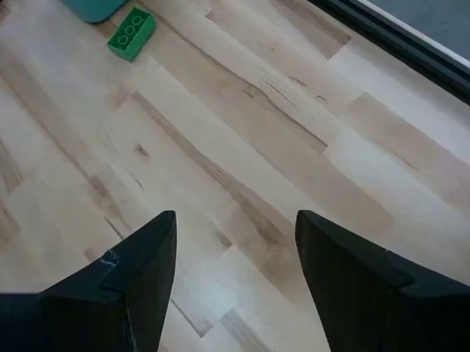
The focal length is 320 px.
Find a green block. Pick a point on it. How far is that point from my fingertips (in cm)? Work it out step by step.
Where the fingertips would meet: pixel (244, 226), depth ≈ 10.9 cm
Green block: pixel (134, 31), depth ≈ 40.7 cm
Forward = object depth - fingertip depth = 40.7 - 10.9 = 29.8 cm
Right of the fingertips ≈ -11.1 cm
Down from the fingertips ≈ -19.8 cm
Straight-line distance = sqrt(forward^2 + right^2 + down^2) = sqrt(29.8^2 + (-11.1)^2 + (-19.8)^2) = 37.5 cm
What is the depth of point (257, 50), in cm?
39.0
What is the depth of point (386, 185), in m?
0.321
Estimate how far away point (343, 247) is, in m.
0.077
